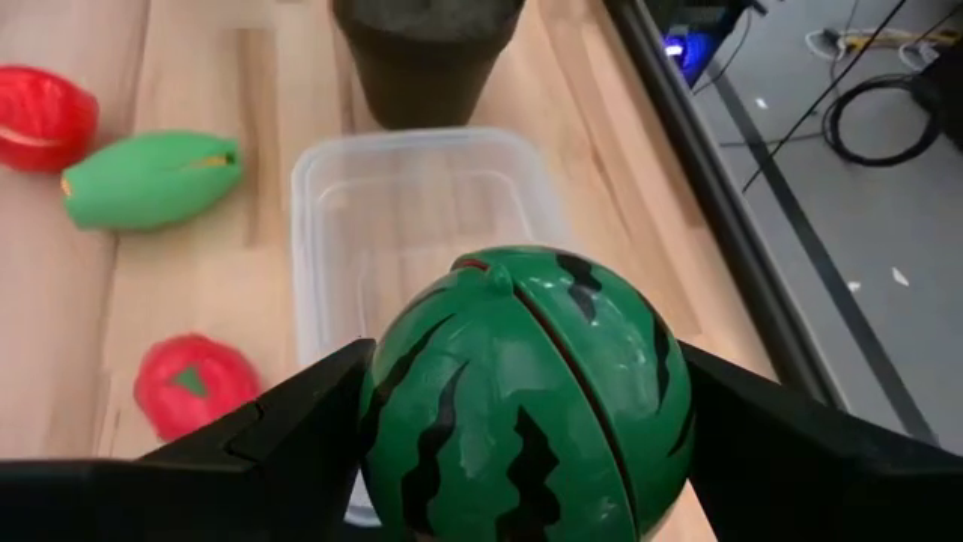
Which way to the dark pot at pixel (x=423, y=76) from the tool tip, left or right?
left
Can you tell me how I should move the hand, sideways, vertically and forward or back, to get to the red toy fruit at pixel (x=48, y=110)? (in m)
left: 0.254, up: 0.046 and forward: 0.193
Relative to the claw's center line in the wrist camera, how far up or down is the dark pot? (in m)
up: 0.064
